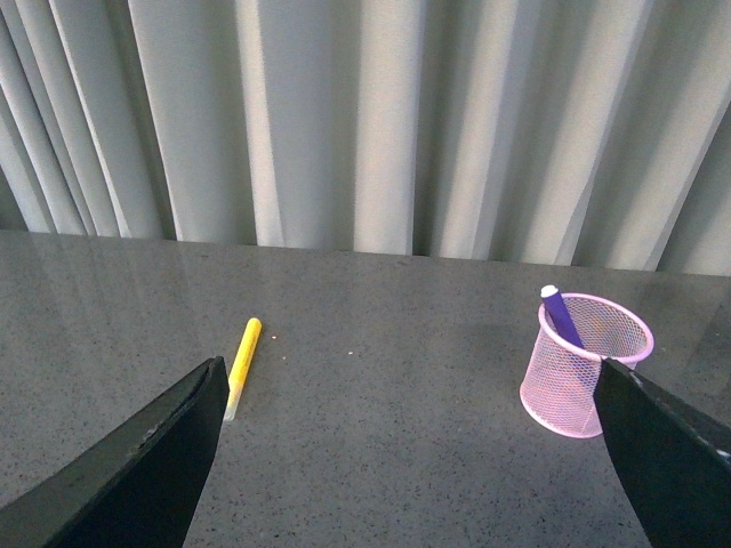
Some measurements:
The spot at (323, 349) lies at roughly 48 centimetres from the camera.
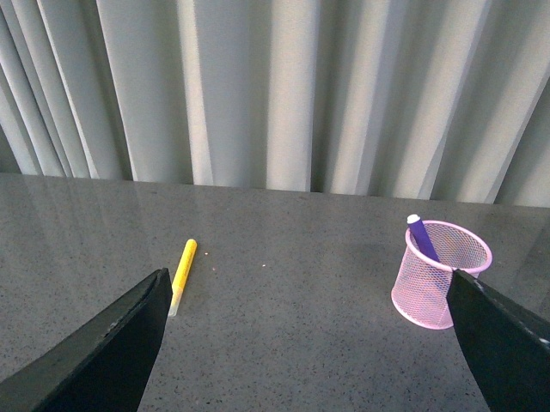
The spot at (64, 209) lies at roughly 59 centimetres from the camera.
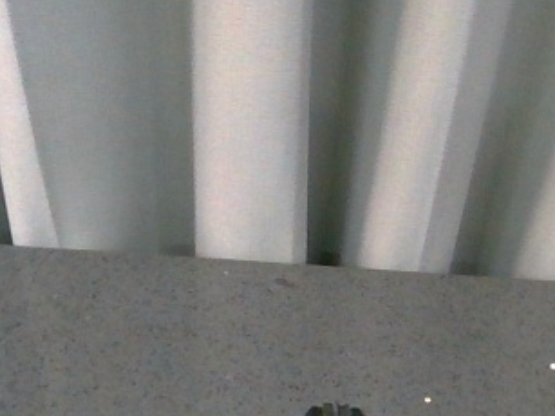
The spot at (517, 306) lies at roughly 53 centimetres from the camera.
